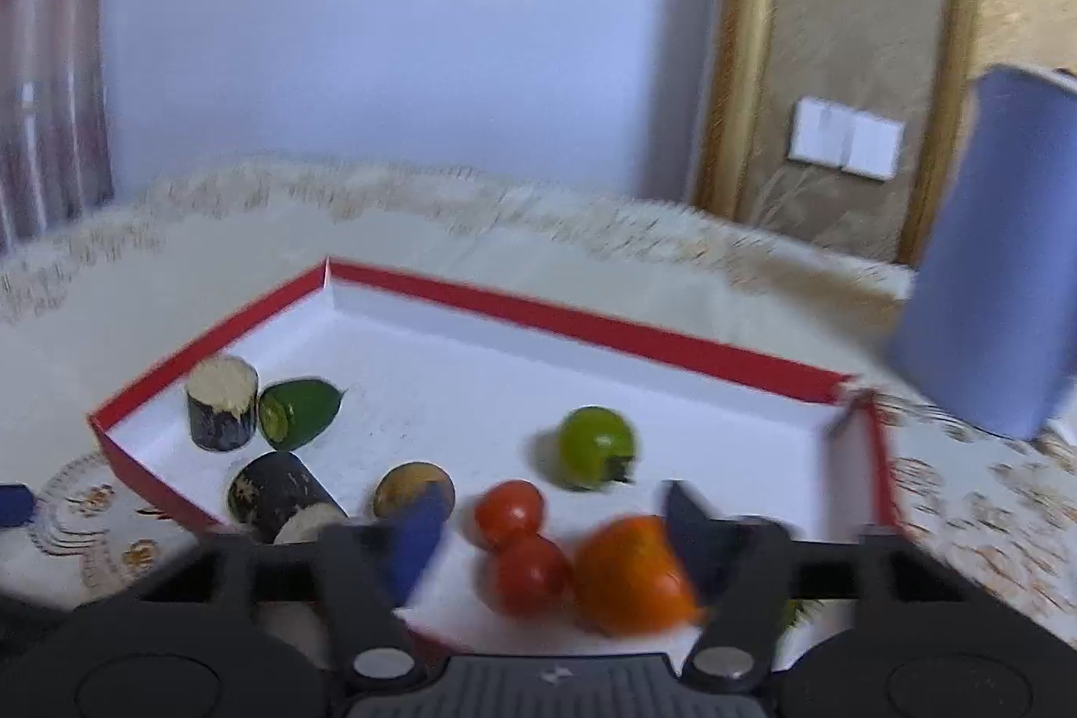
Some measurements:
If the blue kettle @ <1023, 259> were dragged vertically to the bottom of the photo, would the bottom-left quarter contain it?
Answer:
No
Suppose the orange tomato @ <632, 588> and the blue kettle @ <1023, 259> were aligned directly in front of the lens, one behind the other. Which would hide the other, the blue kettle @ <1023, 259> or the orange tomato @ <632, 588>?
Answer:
The orange tomato
